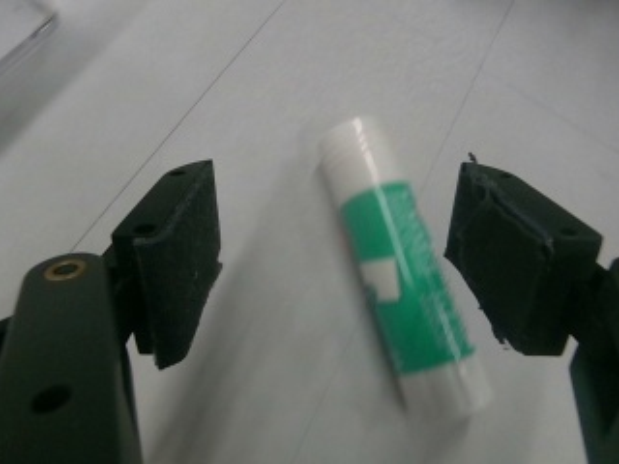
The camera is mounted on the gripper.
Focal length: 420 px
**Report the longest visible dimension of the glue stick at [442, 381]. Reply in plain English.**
I'd say 0.099 metres.

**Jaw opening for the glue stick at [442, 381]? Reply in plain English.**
Something like 0.022 metres.

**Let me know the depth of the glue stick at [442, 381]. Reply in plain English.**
0.122 metres or so.

